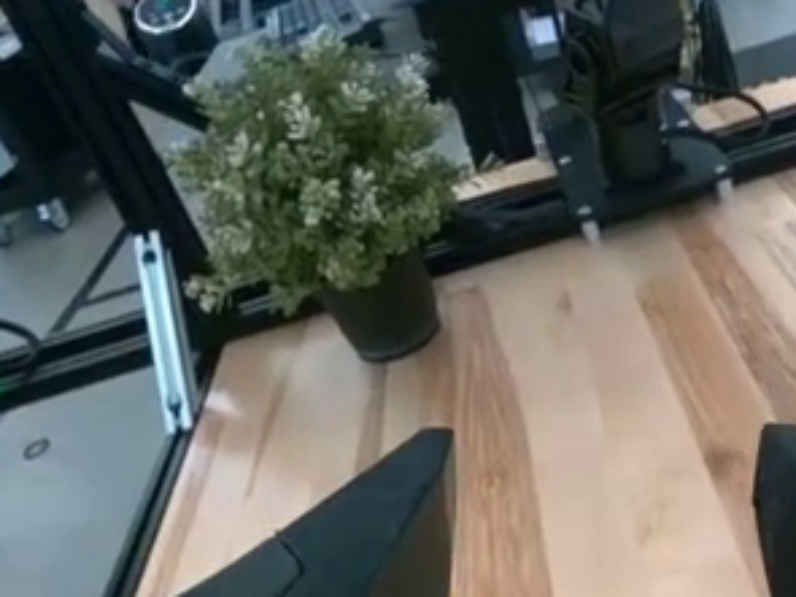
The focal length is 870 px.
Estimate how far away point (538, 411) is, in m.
0.521
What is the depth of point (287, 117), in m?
0.494
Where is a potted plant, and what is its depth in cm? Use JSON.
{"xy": [314, 176], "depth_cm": 49.9}
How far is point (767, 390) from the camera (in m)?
0.478
